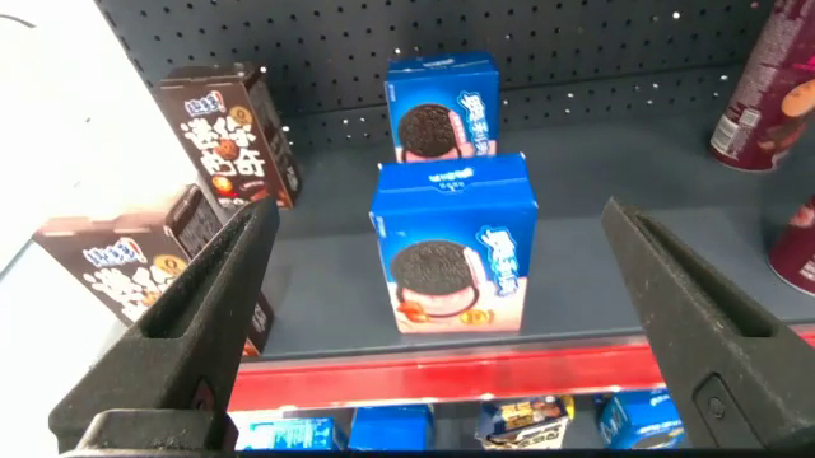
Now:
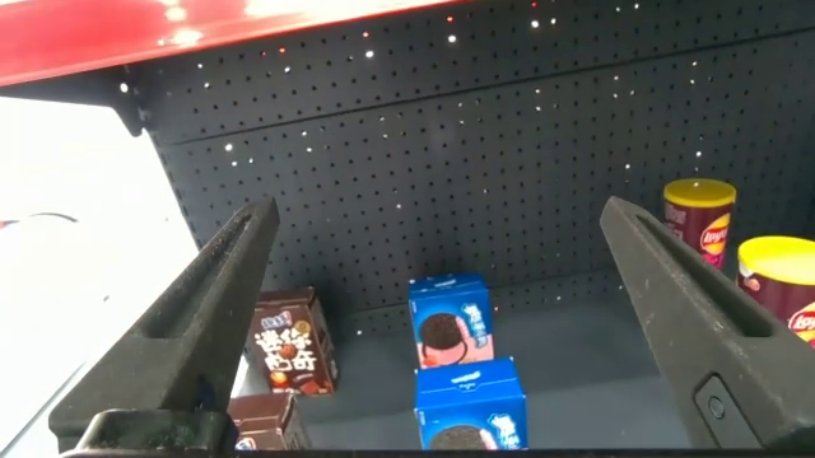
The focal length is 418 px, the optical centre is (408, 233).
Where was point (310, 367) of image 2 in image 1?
[258, 172]
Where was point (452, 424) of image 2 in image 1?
[425, 238]
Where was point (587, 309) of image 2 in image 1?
[621, 127]
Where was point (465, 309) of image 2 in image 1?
[463, 101]
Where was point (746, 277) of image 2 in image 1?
out of view
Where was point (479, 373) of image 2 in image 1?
[471, 170]
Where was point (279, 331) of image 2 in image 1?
[211, 120]
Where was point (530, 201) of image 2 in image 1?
out of view
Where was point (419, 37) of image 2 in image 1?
out of view
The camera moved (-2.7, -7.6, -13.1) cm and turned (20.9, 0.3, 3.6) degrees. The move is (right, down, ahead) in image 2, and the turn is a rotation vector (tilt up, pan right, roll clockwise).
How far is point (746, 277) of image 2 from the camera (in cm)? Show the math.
Match in image 1: out of view, so can't triangulate
Depth by eye ≈ 36.5 cm
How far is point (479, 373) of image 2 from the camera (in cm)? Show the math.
Match in image 1: (471, 170)
Lens distortion: small
Without the rotation = (471, 170) rotated by (-20.9, -0.3, -3.6) degrees = (470, 320)
Disparity in y = 320 - 373 = -53 px
Pixels from centre = 320 - 233 = 87 px
Depth = (focal length * move down - pixels from centre * move ahead) / disparity = (418 * (-7.6) - 87 * (-13.1)) / (-53) = (-3176.8 - (-1139.7)) / (-53) = -2037.1 / (-53) = 38.4 cm
